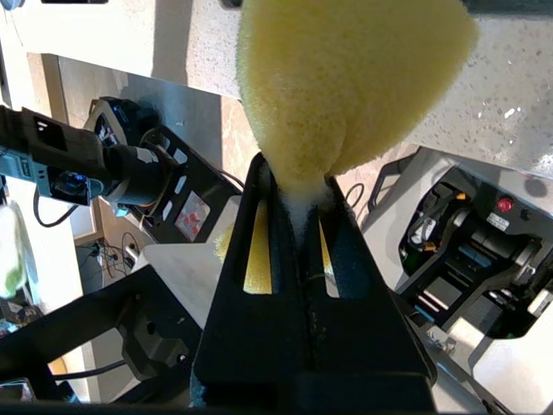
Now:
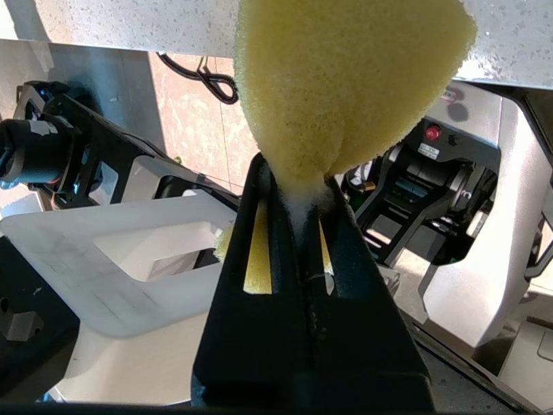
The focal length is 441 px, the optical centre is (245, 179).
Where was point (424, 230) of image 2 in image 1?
[482, 300]
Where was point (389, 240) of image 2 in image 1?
[447, 305]
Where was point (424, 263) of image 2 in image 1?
[477, 333]
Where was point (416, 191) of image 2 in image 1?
[480, 259]
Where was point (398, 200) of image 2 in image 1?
[460, 266]
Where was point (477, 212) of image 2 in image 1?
[542, 290]
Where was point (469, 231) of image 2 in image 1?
[531, 309]
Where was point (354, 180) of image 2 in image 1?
[414, 238]
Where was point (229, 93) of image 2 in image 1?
hidden
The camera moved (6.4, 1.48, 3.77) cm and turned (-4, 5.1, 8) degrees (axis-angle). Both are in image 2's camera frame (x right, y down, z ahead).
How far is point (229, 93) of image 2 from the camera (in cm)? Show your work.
Same point in image 1: hidden, so can't triangulate
Depth ≈ 155.3 cm
